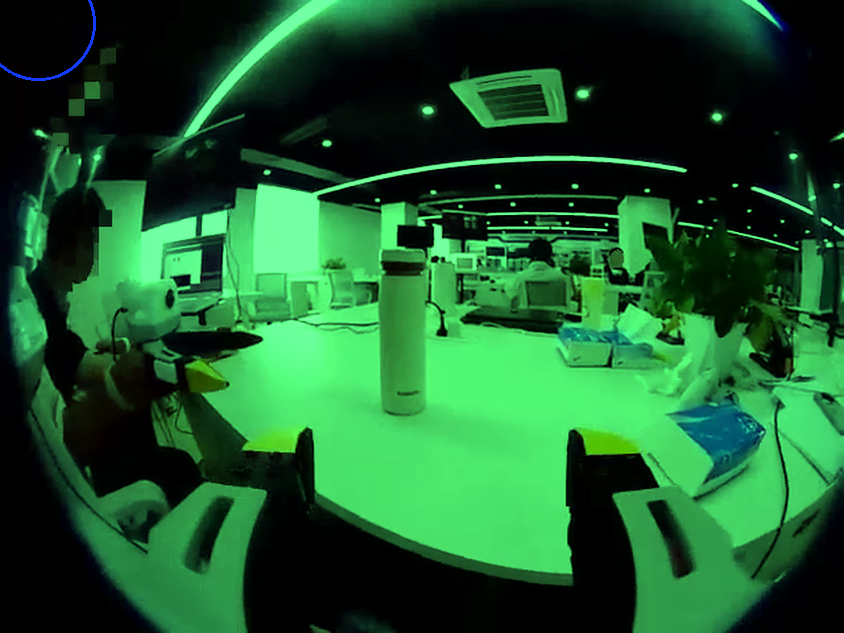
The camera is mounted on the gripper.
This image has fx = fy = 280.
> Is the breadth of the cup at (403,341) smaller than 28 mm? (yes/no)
No
